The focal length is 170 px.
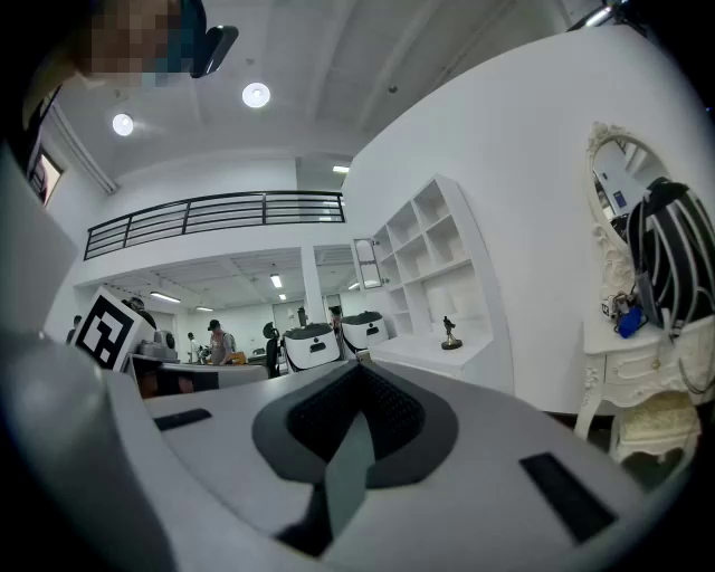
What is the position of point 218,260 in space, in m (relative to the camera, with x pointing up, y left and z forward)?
(0.395, 2.637, 2.614)

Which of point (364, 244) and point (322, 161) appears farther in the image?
point (322, 161)

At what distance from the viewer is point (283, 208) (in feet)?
9.76

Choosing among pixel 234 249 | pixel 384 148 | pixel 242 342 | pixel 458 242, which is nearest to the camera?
pixel 458 242

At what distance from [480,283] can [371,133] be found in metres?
4.92

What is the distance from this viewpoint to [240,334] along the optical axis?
5.12 meters

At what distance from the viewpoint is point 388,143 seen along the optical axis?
5.695ft

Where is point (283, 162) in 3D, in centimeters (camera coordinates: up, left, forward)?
(299.0, 190.4, 350.1)

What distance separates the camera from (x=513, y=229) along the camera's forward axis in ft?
2.68

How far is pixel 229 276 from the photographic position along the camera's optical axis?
343.1cm

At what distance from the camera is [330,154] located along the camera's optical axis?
3.70 meters

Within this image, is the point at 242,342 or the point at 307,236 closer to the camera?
the point at 307,236

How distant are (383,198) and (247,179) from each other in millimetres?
3246

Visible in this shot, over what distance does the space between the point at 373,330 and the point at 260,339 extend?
16.844ft

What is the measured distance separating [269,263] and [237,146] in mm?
2923

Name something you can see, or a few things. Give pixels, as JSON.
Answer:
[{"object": "oval mirror", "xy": [616, 168]}]

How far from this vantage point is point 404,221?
1629mm

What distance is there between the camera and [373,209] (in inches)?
90.80
